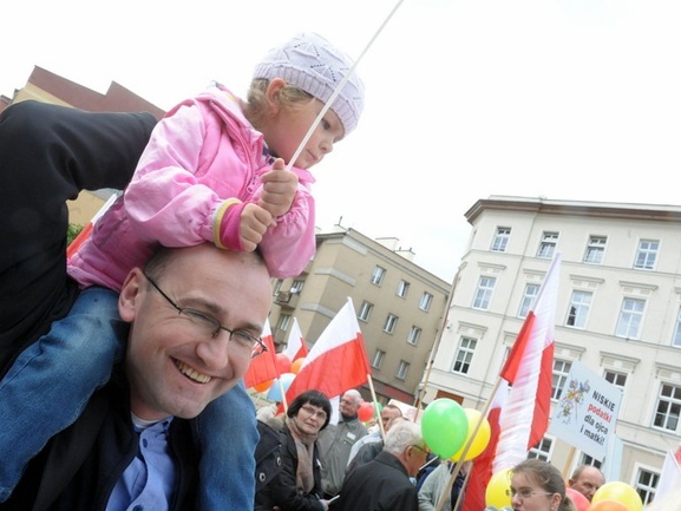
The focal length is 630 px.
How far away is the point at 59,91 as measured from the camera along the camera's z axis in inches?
1791

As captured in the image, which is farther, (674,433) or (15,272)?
(674,433)

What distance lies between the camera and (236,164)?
1740mm

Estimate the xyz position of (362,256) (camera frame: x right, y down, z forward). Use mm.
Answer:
(1720, 83, 48400)

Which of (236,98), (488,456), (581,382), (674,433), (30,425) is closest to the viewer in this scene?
(30,425)

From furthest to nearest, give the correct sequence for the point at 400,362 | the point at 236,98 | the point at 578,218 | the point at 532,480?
the point at 400,362 → the point at 578,218 → the point at 532,480 → the point at 236,98

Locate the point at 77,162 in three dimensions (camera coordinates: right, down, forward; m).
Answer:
(-0.62, -0.22, 1.46)

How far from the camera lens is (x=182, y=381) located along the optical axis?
62.0 inches

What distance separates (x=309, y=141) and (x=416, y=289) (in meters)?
49.4

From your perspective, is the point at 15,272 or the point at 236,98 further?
the point at 236,98

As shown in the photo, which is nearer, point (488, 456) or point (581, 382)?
point (488, 456)

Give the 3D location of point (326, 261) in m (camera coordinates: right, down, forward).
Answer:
(-1.09, 0.44, 47.78)

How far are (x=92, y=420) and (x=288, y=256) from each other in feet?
2.13

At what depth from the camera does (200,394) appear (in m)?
1.60

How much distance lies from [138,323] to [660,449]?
32.6m

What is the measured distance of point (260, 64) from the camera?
1980 millimetres

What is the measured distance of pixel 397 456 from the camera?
534 centimetres

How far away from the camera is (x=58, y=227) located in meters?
1.44

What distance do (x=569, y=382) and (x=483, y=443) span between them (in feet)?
4.56

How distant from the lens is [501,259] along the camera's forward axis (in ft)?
122

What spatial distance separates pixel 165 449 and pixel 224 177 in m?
0.78

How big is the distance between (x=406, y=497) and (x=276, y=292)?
4706 cm

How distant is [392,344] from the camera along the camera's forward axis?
48176 millimetres
